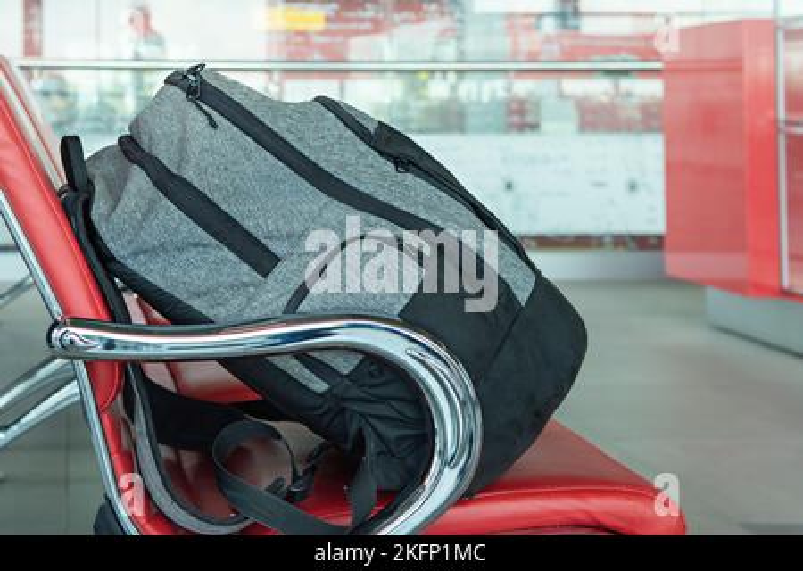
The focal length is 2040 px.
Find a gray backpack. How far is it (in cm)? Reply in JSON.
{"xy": [316, 252], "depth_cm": 164.7}
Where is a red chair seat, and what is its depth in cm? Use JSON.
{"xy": [504, 507], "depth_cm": 168.5}
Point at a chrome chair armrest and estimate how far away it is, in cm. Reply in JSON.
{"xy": [313, 338], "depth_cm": 159.7}
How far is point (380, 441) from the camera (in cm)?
167.4
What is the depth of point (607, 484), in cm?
171.8
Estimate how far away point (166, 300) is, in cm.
166.0
